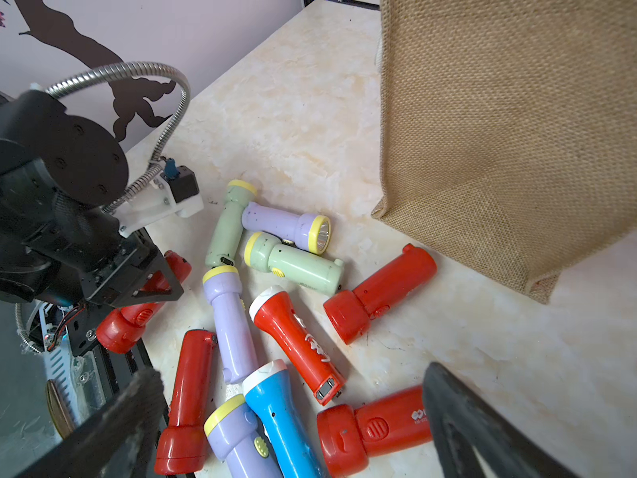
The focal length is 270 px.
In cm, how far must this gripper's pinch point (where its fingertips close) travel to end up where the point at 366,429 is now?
17.4

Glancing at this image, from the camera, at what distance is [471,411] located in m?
0.077

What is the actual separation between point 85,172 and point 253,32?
664 millimetres

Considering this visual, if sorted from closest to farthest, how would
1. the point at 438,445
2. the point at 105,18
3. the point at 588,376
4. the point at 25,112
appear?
1. the point at 438,445
2. the point at 25,112
3. the point at 588,376
4. the point at 105,18

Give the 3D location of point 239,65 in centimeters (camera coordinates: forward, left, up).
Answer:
(60.0, 18.6, 38.0)

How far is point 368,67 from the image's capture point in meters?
0.496

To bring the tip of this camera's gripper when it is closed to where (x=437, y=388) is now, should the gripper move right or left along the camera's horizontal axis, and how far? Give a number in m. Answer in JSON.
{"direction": "right", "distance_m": 0.047}

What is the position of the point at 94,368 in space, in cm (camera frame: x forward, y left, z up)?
(33.2, 29.9, -16.0)

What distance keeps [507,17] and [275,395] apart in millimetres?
301

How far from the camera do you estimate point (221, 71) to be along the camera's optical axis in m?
0.654

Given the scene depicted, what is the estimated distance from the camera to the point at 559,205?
0.212 meters

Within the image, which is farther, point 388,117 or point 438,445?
point 388,117

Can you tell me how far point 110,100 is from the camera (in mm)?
525

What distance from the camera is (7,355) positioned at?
0.369m

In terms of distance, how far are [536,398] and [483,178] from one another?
0.600 feet

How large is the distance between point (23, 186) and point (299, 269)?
236 mm

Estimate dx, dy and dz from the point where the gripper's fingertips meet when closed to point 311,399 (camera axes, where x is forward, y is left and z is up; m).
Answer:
(0.184, -0.001, -0.105)

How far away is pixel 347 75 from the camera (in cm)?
49.9

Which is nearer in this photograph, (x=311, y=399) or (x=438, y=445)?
(x=438, y=445)

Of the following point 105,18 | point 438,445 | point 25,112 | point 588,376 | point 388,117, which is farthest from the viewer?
point 105,18

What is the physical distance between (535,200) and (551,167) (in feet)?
0.109

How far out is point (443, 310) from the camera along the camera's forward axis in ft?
0.976

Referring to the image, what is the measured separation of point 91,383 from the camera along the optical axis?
1.063 feet

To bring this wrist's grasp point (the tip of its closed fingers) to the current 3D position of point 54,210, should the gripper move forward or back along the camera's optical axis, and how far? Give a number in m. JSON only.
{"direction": "forward", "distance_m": 0.067}

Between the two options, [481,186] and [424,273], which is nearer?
[481,186]

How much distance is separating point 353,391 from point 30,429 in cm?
41.0

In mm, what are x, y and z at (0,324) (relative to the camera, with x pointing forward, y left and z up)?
(396, 527, -134)
